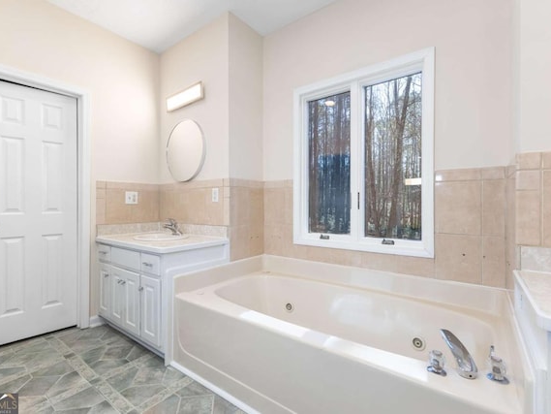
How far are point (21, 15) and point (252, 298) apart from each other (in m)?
2.73

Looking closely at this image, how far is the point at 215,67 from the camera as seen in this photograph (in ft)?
7.52

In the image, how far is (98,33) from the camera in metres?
2.36

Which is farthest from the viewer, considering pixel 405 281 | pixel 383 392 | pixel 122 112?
pixel 122 112

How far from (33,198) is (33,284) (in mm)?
673

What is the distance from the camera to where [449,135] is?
1.68 m

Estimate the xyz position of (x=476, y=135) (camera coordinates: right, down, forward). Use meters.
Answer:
(1.14, -0.41, 1.60)

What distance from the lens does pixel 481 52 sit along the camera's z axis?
157 cm

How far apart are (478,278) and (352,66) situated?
1624mm

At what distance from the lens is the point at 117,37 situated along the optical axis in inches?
97.9

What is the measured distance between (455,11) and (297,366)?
84.5 inches

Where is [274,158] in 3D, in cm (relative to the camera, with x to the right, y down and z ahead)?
(-1, -44, 248)

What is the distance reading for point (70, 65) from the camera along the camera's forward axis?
2.21 m

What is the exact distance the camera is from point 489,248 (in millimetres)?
1567

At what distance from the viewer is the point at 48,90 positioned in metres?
2.14

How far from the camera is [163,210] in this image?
2810 millimetres

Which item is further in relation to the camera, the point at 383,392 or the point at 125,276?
the point at 125,276

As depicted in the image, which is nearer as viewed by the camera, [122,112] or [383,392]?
[383,392]

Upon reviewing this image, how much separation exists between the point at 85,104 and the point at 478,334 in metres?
3.18

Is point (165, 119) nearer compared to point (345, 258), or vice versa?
point (345, 258)

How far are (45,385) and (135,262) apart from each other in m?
0.82

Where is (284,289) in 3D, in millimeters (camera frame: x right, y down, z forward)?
(67, 671, 2236)

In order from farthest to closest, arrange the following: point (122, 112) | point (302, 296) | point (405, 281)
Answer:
1. point (122, 112)
2. point (302, 296)
3. point (405, 281)
